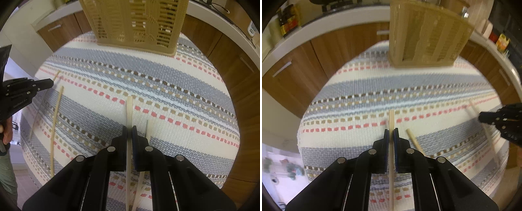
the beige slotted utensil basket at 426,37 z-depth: 14cm.
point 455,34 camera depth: 13cm.
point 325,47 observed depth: 24cm.
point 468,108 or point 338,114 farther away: Point 468,108.
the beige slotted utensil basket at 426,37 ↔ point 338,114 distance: 21cm.
